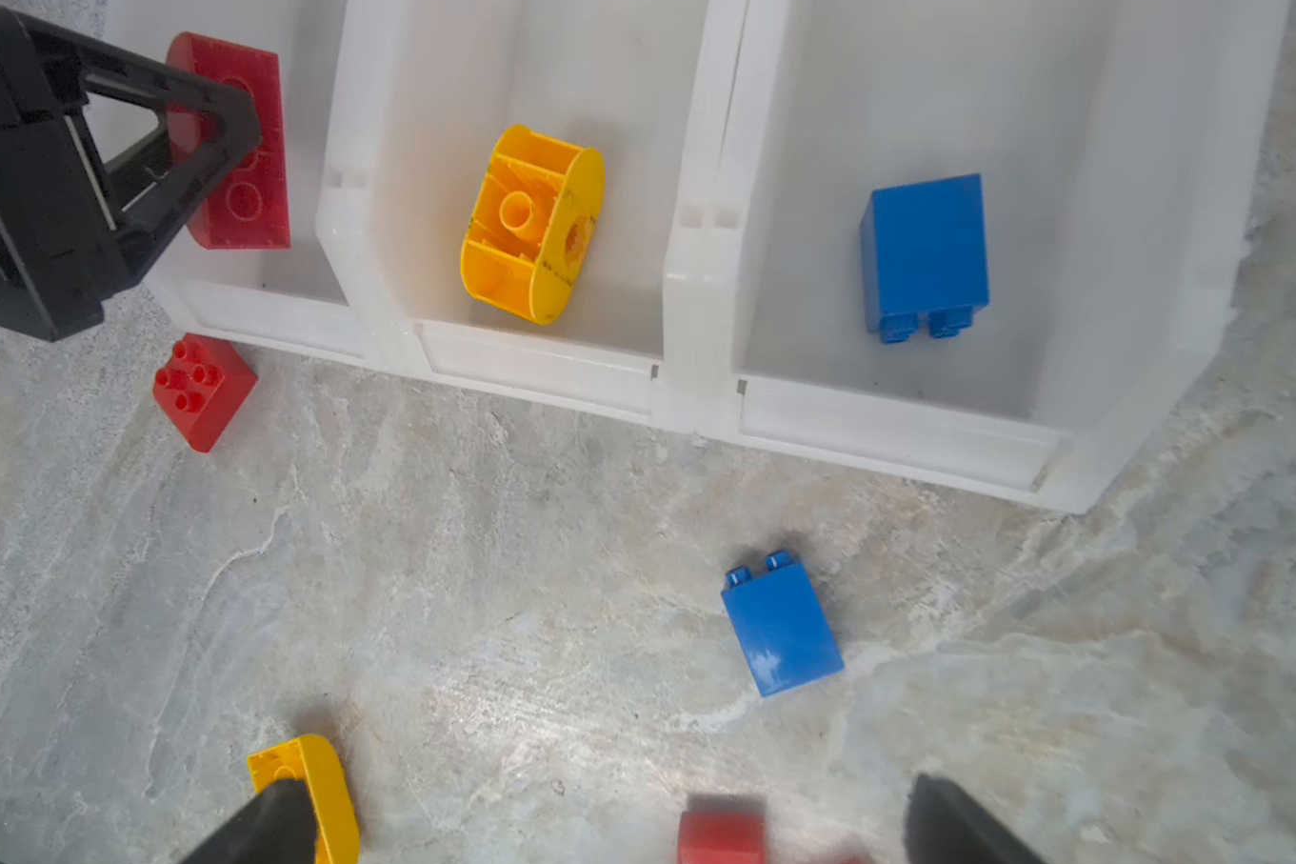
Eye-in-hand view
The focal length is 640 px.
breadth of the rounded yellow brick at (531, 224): 4.6 cm.
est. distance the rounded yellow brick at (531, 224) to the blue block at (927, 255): 13.2 cm.
